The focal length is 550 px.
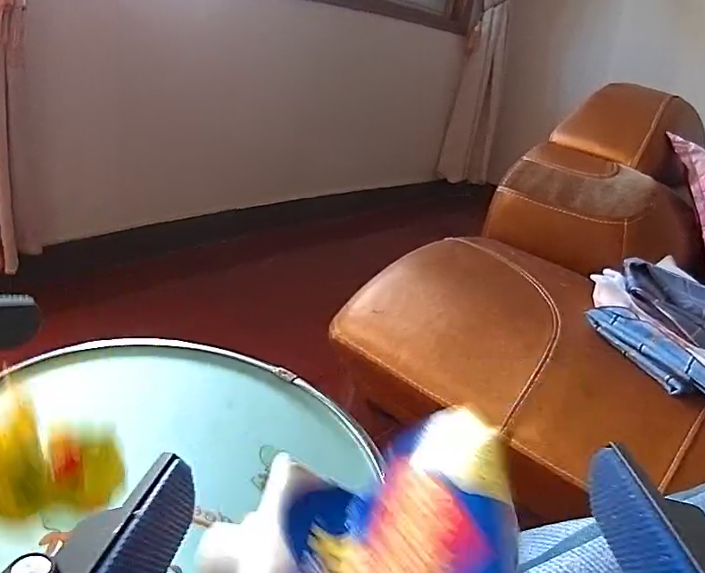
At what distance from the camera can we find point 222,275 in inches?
67.03

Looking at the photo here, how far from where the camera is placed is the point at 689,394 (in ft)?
2.379

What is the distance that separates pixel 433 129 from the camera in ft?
8.281

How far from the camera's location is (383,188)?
8.058ft

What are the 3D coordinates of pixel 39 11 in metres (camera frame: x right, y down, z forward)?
(-0.781, -0.681, 1.078)

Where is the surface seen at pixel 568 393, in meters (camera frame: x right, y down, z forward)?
(0.321, 0.158, 0.766)

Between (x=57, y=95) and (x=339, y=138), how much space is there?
3.756 feet

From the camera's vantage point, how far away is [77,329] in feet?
4.215

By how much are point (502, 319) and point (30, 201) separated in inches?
47.85

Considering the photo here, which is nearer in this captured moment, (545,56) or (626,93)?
(626,93)

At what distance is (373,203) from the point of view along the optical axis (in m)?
2.432

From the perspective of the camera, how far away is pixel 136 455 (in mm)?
304

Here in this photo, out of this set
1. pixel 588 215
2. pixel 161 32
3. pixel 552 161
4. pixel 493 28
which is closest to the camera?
pixel 588 215

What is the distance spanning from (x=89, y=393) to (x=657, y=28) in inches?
105.25

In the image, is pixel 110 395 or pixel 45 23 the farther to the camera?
pixel 45 23

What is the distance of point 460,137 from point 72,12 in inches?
74.13

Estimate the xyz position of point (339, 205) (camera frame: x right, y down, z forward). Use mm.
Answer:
(-55, -335, 2273)

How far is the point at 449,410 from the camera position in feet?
2.679

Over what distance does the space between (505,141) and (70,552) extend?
2.868m

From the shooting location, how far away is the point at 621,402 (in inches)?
29.06

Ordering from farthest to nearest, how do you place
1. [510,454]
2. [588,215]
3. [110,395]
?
[588,215]
[510,454]
[110,395]

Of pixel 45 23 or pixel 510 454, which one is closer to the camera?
pixel 510 454

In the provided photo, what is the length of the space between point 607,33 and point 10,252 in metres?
2.556
